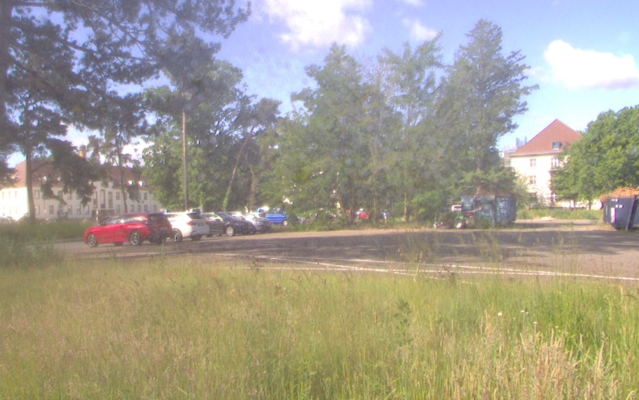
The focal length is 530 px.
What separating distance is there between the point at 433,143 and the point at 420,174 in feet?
6.55

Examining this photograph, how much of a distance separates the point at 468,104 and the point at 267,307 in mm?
27440

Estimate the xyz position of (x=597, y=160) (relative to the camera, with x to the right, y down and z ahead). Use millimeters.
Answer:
(33665, -4584, 70095)

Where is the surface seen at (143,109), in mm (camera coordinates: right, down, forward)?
(-5880, -2907, 17420)

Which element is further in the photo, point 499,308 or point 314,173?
point 314,173

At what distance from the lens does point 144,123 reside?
18224mm

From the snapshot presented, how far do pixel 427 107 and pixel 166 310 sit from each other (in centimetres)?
2559

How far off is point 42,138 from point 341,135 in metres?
22.6

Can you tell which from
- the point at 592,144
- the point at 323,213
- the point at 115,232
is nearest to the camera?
the point at 115,232

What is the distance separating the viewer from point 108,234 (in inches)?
917

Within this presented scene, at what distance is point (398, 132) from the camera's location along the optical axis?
1125 inches

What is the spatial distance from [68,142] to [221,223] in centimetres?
1880

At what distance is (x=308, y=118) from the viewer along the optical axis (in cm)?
3518

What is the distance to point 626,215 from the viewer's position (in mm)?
27973

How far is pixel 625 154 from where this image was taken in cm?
6911

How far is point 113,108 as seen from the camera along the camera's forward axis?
1948cm

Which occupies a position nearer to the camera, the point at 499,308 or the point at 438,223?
the point at 499,308

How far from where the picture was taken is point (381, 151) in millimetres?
29811

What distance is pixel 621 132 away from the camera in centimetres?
7144

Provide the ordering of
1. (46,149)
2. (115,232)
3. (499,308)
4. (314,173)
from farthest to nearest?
(46,149), (314,173), (115,232), (499,308)

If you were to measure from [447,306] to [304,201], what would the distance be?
89.2 feet

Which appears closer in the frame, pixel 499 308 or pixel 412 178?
pixel 499 308

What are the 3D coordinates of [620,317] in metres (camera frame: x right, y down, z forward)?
(2.54, 0.97, 4.84)
